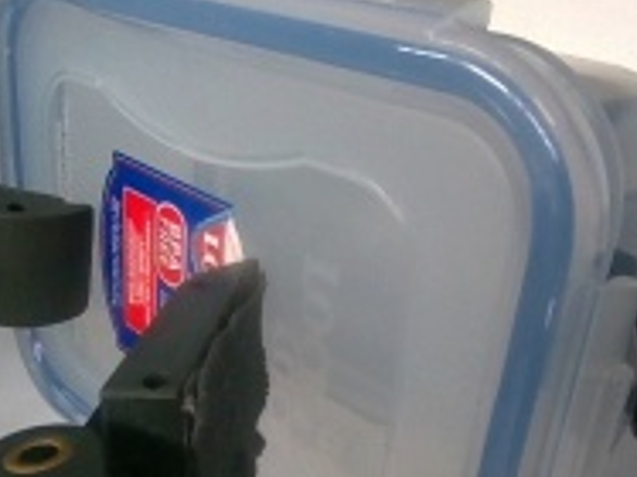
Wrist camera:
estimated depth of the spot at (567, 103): 69 mm.
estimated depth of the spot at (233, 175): 99 mm.
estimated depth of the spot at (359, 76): 81 mm.
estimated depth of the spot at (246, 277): 95 mm.
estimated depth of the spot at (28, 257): 105 mm.
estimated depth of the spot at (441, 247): 77 mm.
